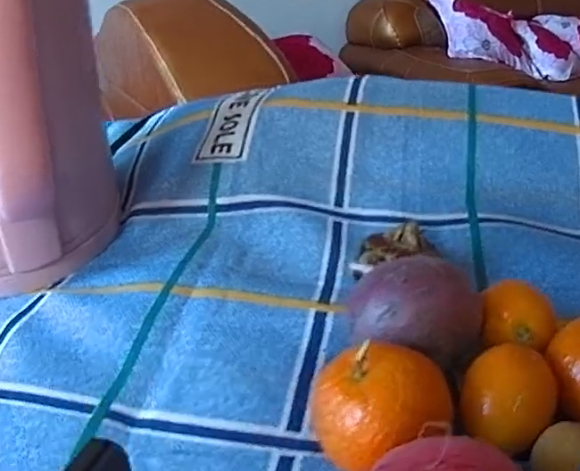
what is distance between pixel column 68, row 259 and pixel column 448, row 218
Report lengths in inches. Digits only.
9
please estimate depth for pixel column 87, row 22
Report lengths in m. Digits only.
0.28
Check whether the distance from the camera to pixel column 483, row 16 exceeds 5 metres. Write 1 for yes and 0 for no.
0
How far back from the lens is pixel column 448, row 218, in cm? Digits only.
31
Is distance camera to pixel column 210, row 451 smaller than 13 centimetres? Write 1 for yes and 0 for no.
0
